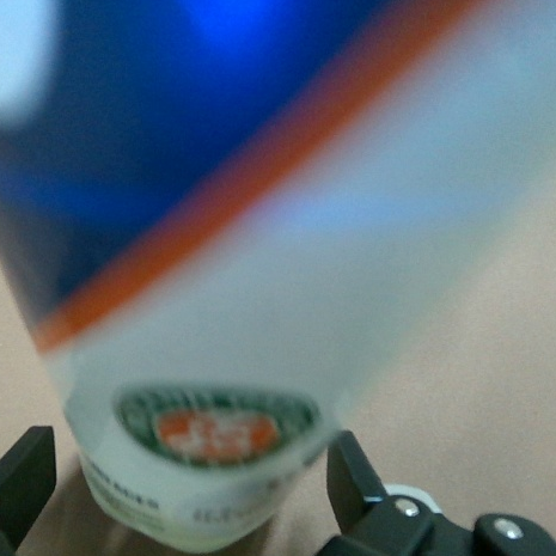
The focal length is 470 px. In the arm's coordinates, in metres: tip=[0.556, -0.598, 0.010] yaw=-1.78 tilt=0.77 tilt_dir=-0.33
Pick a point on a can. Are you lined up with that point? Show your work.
Can: pixel (231, 236)
Where the gripper would land if lowered straight down: (193, 463)
Offset right in the image ≈ 0.003 m
Offset up in the image ≈ 0.018 m
Image right, in the arm's axes = (cos(yaw), sin(yaw)) = (cos(-1.78), sin(-1.78)) = (-0.208, -0.978)
Image up, in the arm's axes = (-sin(yaw), cos(yaw)) = (0.978, -0.208)
Move = offset right × image right + offset up × image up = 0.003 × (-0.208, -0.978) + 0.018 × (0.978, -0.208) = (0.017, -0.007) m
Target = tip + move = (0.556, -0.598) + (0.017, -0.007) = (0.573, -0.605) m
Length of the move = √(0.017² + (-0.007)²) = 0.018 m
Lined up (within 0.02 m)? 0.018 < 0.02, so yes
